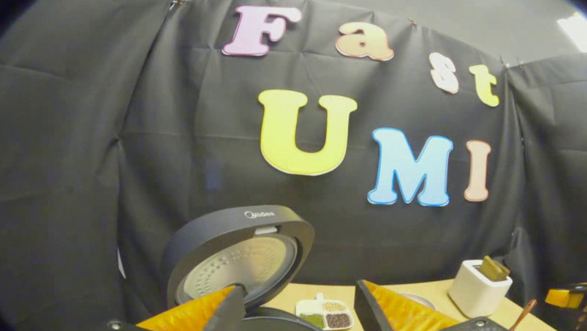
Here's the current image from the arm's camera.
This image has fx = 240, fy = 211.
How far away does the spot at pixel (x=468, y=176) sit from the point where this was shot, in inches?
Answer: Roughly 34.2 in.
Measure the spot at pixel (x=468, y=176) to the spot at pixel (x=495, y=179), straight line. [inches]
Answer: Roughly 9.4 in.
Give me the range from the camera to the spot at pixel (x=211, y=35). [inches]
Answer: Roughly 33.1 in.
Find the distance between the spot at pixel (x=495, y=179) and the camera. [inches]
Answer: Roughly 34.5 in.
